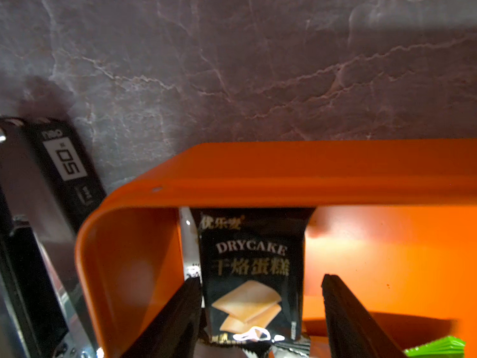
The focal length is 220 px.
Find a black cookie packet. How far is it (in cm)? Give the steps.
Position in the image: (250, 241)
Endpoints: (201, 276), (303, 275)
Size in pixels = sqrt((303 - 201)^2 + (276 - 275)^2) = 102 px
True size: about 3.7 cm
Depth = focal length * true size / size in pixels = 220 * 3.7 / 102 = 8.0 cm
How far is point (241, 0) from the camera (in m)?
0.09
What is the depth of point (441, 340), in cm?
11.6
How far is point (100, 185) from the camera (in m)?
0.12
